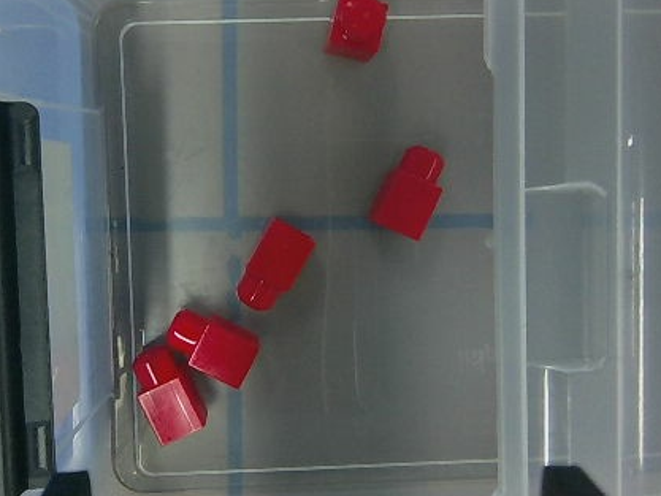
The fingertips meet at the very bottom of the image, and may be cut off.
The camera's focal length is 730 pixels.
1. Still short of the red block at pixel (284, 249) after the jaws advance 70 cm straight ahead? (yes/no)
no
